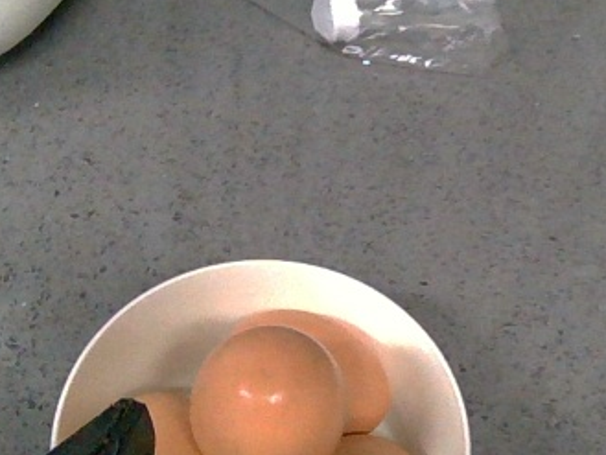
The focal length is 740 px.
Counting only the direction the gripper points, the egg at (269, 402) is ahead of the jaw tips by 6cm.
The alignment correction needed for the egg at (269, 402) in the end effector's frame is 3cm left and 5cm down.
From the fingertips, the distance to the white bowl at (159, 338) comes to 15cm.
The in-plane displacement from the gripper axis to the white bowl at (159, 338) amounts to 8cm left and 7cm down.
